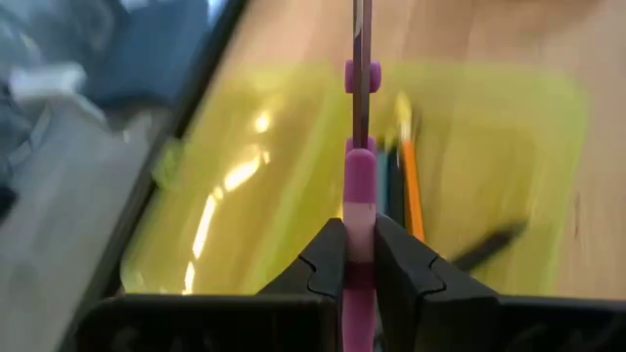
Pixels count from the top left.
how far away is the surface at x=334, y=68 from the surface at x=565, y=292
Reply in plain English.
As the crow flies, the surface at x=565, y=292 to the surface at x=334, y=68 is 22.8 centimetres.

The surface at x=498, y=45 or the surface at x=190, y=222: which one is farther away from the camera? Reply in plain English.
In terms of distance to the camera, between the surface at x=498, y=45 and the surface at x=190, y=222 the larger belongs to the surface at x=190, y=222.

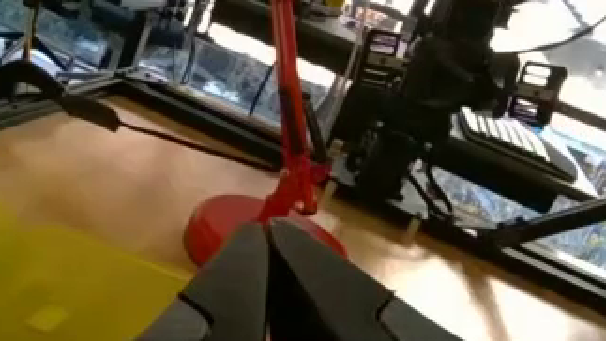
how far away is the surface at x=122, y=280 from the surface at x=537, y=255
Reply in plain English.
As the crow flies, the surface at x=537, y=255 to the surface at x=122, y=280 is 57.7 centimetres.

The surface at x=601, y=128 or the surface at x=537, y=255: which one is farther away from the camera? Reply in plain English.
In terms of distance to the camera, between the surface at x=601, y=128 and the surface at x=537, y=255 the larger belongs to the surface at x=601, y=128.

